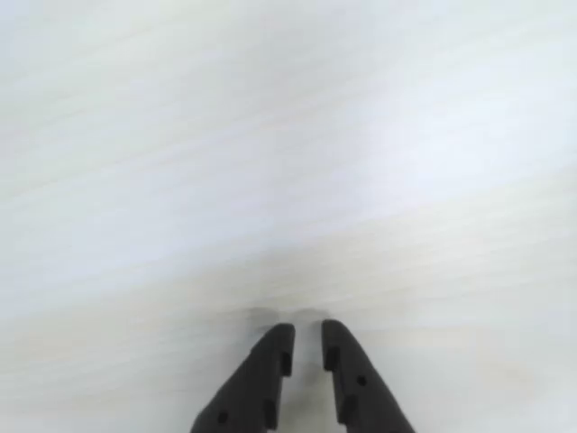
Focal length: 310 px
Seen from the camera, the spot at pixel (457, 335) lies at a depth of 0.12 metres.
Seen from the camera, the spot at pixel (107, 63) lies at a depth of 0.14 metres.
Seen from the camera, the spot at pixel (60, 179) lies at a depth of 0.14 metres.
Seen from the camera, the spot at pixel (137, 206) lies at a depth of 0.14 metres.
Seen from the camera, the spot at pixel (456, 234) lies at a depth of 0.12 metres.
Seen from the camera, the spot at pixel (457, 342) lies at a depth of 0.12 metres.
